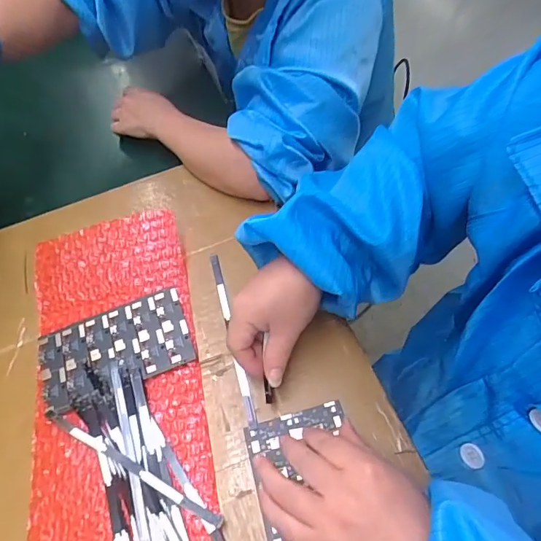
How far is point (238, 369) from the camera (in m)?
0.394
